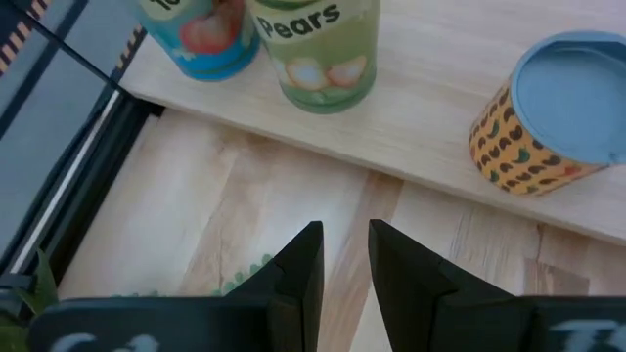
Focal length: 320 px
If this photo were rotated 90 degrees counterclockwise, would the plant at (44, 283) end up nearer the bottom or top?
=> Bottom
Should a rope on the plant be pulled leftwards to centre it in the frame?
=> No
